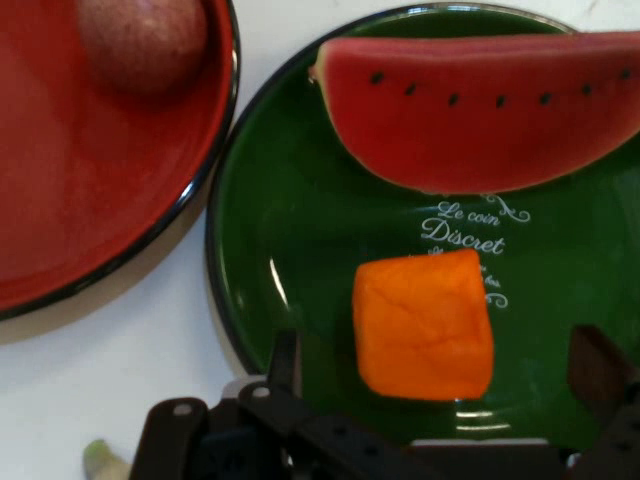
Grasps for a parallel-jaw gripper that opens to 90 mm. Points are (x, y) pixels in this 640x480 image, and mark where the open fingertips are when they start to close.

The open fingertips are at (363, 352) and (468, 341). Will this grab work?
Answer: No

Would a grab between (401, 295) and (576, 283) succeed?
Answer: No

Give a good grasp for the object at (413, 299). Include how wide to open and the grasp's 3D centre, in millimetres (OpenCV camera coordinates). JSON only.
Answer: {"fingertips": [[325, 340], [502, 325]], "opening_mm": 71, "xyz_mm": [38, 38, 244]}

